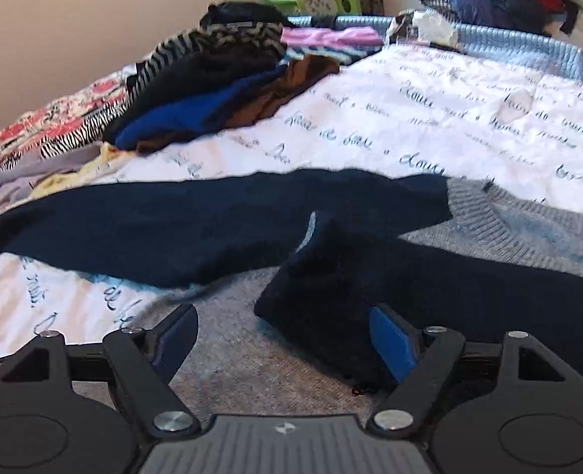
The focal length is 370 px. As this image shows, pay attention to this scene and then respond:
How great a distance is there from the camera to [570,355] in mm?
145

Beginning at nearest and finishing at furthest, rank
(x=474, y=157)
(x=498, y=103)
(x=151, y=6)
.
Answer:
(x=474, y=157), (x=498, y=103), (x=151, y=6)

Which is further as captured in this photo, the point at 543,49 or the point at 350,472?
the point at 543,49

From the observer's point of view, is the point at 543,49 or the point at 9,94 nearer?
the point at 543,49

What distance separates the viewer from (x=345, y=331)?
0.619 feet

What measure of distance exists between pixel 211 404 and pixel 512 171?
0.289 m

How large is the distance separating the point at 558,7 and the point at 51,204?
2.026 m

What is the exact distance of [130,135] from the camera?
1.613ft

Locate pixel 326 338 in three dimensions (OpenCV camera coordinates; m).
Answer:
(0.018, 0.052, 0.189)

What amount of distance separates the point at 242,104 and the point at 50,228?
0.918 ft

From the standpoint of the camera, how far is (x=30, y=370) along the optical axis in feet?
0.231

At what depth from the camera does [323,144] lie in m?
0.372

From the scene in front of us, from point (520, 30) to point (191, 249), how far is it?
1674 mm

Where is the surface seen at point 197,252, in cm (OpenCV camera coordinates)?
(-6.5, 1.1, 25.4)

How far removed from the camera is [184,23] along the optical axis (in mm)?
1792

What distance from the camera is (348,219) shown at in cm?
26.4

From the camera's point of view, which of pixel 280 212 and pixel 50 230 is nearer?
pixel 280 212

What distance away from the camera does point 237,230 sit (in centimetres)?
27.0

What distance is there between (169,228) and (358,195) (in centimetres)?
15.0

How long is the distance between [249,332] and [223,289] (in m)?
0.041

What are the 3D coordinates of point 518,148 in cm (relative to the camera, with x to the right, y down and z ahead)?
(22.1, -8.3, 30.9)

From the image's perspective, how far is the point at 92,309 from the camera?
0.242 metres

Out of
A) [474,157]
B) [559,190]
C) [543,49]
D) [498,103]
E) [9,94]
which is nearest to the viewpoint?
[559,190]
